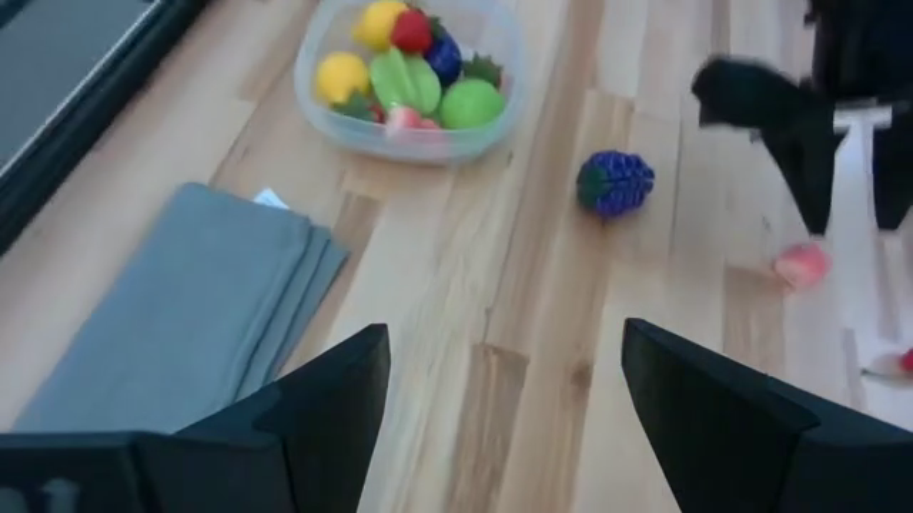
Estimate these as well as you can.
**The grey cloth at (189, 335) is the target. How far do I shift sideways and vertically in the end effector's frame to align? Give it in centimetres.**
Aligning the claw with the grey cloth at (189, 335) in the gripper's own frame takes 18.1 cm to the left and 8.6 cm down.

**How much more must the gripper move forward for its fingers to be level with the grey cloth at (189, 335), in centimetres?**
15.7 cm in the pointing direction.

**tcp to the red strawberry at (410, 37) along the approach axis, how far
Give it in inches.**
About 11.6 in, forward only.

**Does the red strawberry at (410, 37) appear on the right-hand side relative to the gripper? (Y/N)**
N.

